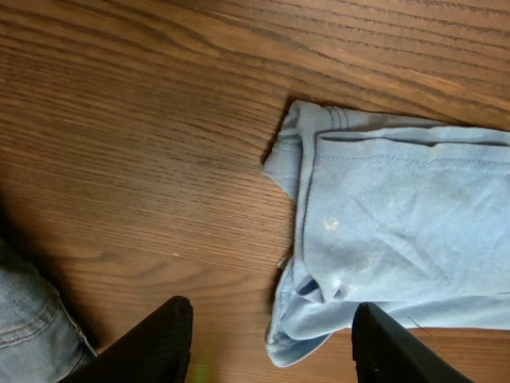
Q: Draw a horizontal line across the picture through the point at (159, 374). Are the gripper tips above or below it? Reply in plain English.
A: In the picture, the gripper tips are above the point at (159, 374).
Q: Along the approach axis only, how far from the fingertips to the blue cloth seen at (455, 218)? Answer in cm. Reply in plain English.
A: Still 12.5 cm.
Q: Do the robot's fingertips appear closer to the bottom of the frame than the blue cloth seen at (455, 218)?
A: Yes.
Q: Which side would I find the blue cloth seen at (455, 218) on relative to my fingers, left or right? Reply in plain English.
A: Right, that's it.
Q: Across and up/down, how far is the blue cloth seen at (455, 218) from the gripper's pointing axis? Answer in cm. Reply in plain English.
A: Go 11.9 cm to the right and 4.3 cm down.
